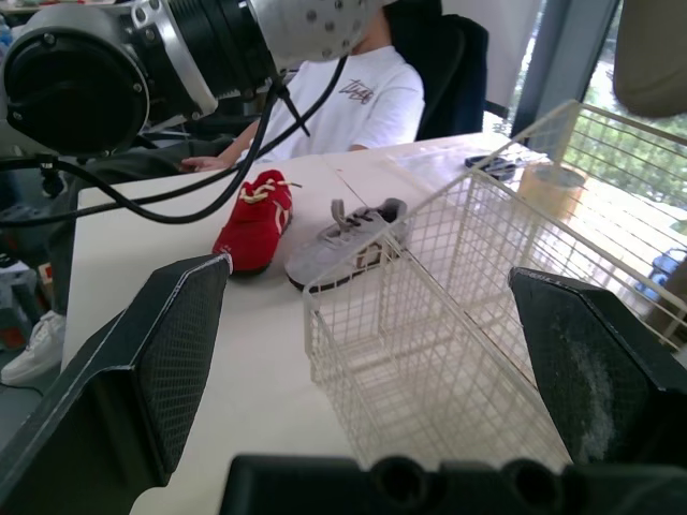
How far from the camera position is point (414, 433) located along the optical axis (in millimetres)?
315

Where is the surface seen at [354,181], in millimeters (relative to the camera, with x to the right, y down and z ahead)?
(18, -114, 649)

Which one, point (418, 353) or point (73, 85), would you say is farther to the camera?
point (418, 353)

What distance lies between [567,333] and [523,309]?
2.0cm

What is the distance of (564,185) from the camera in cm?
54.9

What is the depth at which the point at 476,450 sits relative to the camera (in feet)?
0.99

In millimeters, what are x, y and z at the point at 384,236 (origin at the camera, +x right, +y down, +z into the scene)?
(32, -15, 322)

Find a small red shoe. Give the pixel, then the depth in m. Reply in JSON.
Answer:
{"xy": [257, 221], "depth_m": 0.486}

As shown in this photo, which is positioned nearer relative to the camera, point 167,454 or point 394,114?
point 167,454

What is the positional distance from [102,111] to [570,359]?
9.36 inches

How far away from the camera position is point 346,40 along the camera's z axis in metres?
0.24

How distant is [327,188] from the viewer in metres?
0.63

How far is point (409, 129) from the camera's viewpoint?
0.89 m

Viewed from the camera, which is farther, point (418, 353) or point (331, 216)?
point (331, 216)

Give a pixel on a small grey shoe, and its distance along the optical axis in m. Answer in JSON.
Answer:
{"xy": [344, 241], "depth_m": 0.444}

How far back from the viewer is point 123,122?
225 millimetres

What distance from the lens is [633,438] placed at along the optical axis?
0.06 metres

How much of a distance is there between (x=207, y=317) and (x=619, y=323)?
0.08 m

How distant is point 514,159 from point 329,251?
1.374ft
